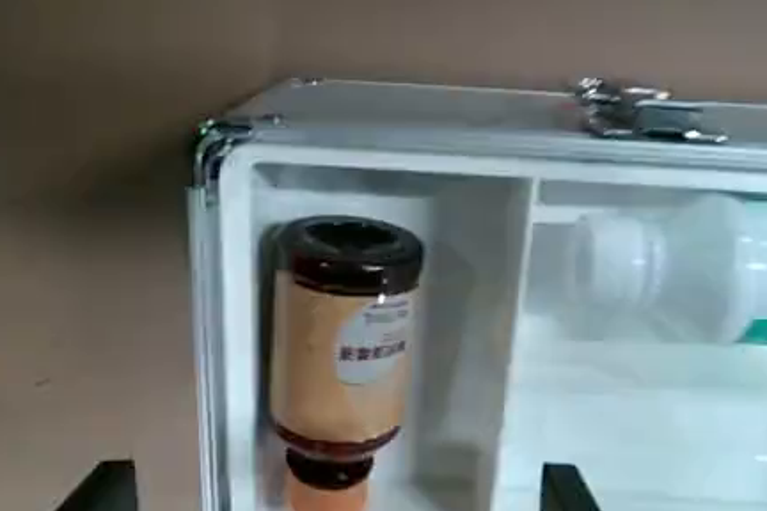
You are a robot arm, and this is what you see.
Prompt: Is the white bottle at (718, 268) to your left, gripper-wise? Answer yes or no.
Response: no

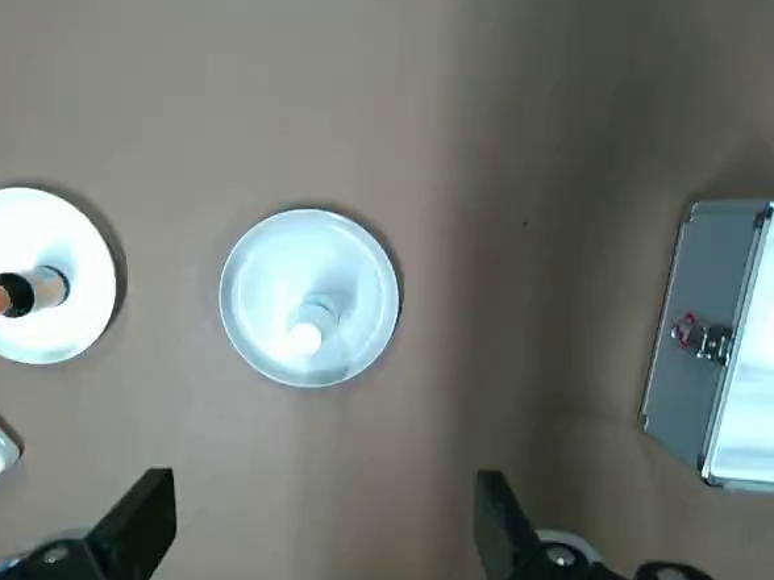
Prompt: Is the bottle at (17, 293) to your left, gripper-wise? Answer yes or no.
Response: yes

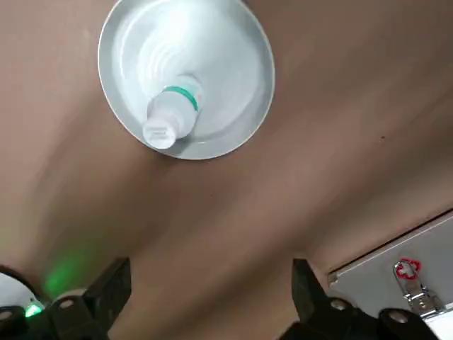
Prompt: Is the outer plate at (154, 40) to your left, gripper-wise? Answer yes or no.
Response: yes

